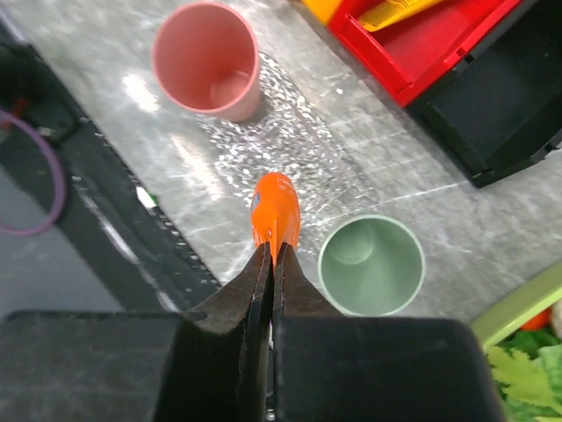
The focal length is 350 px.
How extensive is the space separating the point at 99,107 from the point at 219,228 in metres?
0.206

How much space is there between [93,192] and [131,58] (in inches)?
6.62

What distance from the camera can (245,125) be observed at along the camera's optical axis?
0.408 metres

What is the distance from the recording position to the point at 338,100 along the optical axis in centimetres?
40.1

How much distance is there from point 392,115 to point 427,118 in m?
0.047

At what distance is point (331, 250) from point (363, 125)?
0.151 meters

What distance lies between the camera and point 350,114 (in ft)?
1.318

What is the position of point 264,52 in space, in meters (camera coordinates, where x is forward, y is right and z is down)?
(0.400, -0.026, -0.182)

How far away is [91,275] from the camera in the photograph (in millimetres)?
432

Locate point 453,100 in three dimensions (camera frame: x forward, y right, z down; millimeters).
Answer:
(391, 189, -123)

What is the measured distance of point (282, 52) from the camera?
39.9 cm

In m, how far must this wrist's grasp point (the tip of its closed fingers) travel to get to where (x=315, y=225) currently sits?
0.268

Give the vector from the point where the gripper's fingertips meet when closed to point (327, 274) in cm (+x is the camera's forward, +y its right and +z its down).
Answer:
(16.6, 4.2, 4.1)

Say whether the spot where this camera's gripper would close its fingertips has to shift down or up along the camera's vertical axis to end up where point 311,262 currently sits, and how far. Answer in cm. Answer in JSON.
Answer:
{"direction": "down", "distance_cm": 4.6}

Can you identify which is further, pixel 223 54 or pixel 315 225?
pixel 315 225

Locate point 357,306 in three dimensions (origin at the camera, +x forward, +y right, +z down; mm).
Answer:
(299, 61, 84)

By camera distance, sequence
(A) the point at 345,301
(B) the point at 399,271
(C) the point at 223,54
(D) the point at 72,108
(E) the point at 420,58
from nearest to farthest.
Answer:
(A) the point at 345,301
(B) the point at 399,271
(C) the point at 223,54
(E) the point at 420,58
(D) the point at 72,108

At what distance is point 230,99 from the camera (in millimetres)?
404

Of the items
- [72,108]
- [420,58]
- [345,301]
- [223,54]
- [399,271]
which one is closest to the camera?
[345,301]

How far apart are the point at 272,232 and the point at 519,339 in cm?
33.8

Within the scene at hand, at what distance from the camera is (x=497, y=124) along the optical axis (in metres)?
0.391

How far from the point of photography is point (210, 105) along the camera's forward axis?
1.291 ft

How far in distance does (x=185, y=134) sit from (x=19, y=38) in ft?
0.763

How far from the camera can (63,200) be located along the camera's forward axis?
1.392 ft

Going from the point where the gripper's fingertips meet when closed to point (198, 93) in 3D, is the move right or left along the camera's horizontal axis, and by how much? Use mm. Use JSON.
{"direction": "left", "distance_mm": 87}

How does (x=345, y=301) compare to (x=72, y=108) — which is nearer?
(x=345, y=301)
